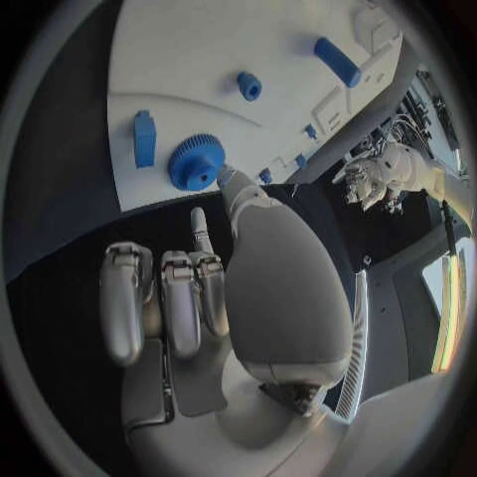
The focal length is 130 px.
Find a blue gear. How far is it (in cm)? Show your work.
Location: (196, 162)
Edges: (173, 185), (218, 141)
Apparent span = sqrt((218 - 173)**2 + (185 - 141)**2) = 63 px
Physical span ~ 5.9 cm
Depth = focal length * physical span / apparent span = 130 * 5.9 / 63 = 12.2 cm
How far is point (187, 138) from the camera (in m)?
0.103
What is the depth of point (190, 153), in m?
0.109
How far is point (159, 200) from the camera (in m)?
0.150
